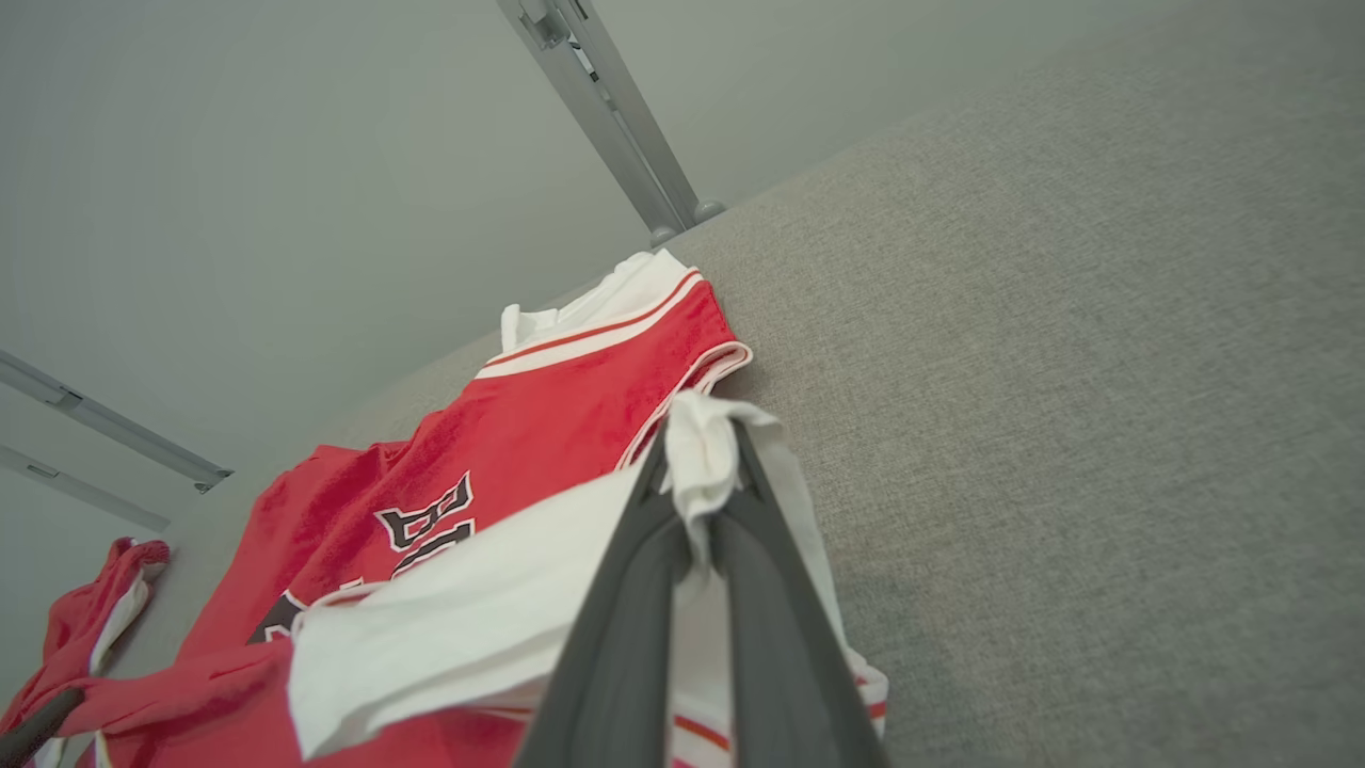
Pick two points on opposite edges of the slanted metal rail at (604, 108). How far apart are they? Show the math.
True span ≈ 7.7 cm
Edges: (579, 126), (637, 87)
Apparent span = √((637 − 579)² + (126 − 87)²) = 70 px
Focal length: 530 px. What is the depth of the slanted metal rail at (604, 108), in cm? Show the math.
Distance from the camera = focal length × true span / apparent span = 530 × 7.7 / 70 = 58.3 cm
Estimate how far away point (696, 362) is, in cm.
23.8
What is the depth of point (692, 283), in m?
0.283
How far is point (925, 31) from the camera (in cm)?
54.1
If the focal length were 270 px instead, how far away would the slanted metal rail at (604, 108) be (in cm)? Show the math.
Distance from the camera = focal length × true span / apparent span = 270 × 7.7 / 70 = 29.7 cm
